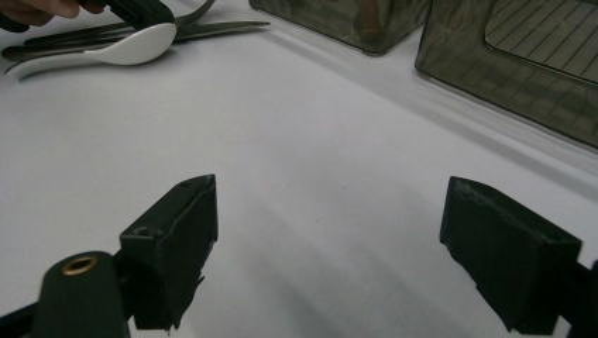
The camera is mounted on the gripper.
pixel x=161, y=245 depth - 6.1 cm
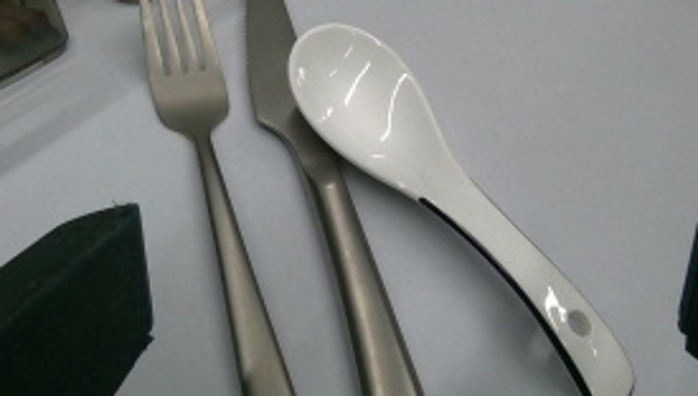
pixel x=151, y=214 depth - 15.6 cm
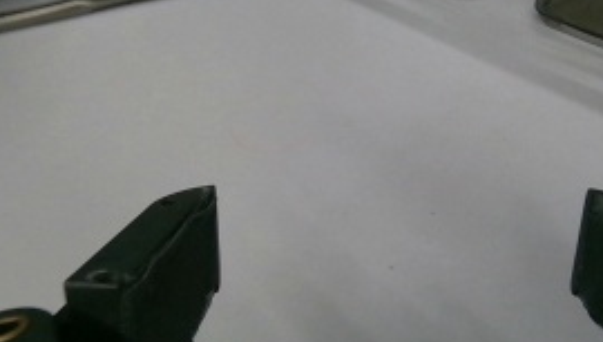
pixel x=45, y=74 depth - 25.5 cm
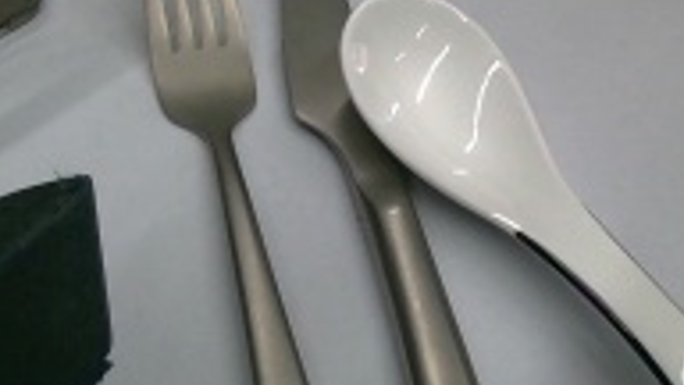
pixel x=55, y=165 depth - 17.6 cm
